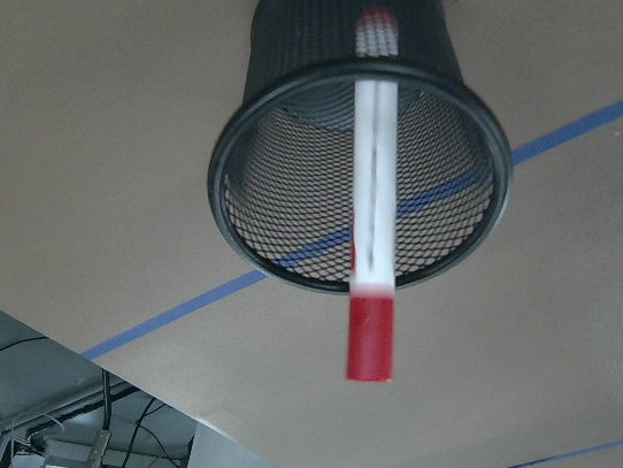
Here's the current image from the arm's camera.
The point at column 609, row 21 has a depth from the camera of 22.5 centimetres.
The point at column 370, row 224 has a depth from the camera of 14.9 centimetres.
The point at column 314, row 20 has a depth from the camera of 16.9 centimetres.
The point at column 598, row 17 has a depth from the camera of 22.5 centimetres.
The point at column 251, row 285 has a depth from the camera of 35.6 centimetres.
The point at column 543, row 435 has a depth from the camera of 51.2 centimetres.
